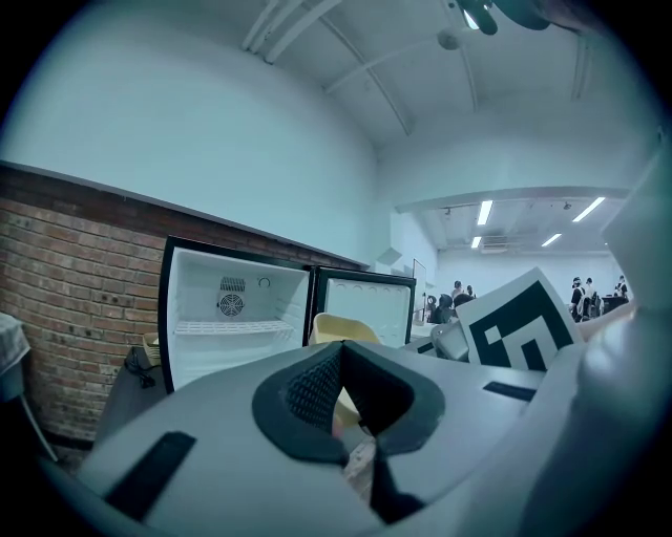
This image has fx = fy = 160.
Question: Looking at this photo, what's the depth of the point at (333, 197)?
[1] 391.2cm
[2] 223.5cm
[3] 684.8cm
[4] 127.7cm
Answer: 4

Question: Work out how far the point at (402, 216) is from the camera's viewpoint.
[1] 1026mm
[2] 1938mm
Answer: 2

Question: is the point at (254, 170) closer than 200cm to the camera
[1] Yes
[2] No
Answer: 1

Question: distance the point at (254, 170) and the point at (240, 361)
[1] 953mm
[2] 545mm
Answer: 1

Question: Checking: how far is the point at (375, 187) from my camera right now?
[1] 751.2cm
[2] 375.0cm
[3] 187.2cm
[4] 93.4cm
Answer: 3

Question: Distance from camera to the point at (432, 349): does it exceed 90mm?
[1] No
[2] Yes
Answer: 2

